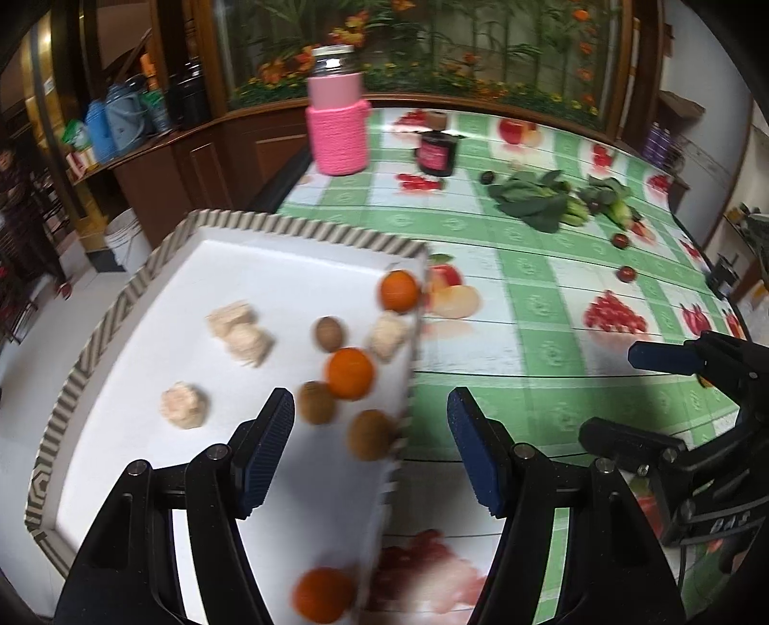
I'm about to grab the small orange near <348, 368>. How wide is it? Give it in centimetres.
About 2.8 cm.

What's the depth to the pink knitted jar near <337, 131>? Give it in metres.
About 0.322 m.

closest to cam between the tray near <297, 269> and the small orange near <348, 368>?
The small orange.

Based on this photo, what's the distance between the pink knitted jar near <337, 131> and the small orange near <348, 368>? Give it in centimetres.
About 30.7 cm.

